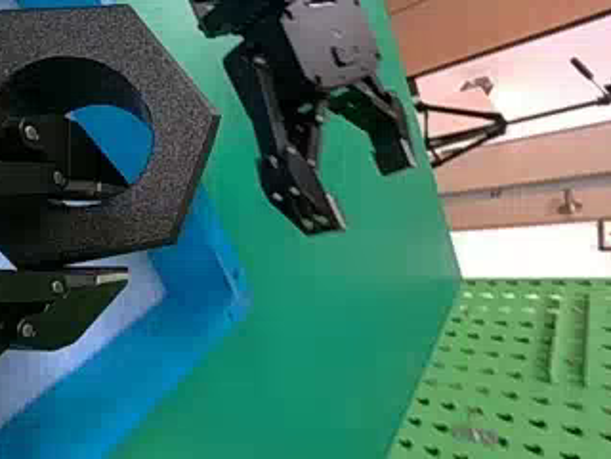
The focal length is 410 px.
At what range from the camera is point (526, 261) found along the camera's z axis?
48.56 inches

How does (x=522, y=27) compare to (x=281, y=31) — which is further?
(x=522, y=27)

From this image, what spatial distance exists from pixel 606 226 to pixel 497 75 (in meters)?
1.01

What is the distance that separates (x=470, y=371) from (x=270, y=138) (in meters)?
0.77

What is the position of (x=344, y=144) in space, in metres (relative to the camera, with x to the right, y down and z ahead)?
(0.065, -0.142, 0.694)

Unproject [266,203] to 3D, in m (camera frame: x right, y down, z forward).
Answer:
(-0.051, -0.033, 0.532)

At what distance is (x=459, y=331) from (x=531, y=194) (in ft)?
3.25

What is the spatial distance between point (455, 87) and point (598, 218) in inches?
38.58

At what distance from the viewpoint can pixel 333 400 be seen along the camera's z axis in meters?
0.61

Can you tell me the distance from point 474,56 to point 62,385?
2108 millimetres

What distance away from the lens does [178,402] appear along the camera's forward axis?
40.5cm

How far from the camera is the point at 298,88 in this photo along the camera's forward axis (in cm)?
21.7

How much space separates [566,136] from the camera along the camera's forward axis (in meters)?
1.82

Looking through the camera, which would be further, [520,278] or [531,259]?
[531,259]

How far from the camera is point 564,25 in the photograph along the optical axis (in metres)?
1.73

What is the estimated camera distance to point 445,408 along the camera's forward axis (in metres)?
0.78

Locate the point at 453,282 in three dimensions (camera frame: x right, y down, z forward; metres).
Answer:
(0.375, 0.134, 1.055)

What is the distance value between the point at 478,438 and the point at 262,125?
70.1 centimetres

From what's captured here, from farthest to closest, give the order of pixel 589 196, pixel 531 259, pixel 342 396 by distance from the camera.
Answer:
pixel 589 196, pixel 531 259, pixel 342 396

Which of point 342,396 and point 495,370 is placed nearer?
point 342,396

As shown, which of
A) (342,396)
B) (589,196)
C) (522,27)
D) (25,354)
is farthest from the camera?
(522,27)

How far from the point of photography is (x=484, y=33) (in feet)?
6.10

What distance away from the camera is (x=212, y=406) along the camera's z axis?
438 millimetres
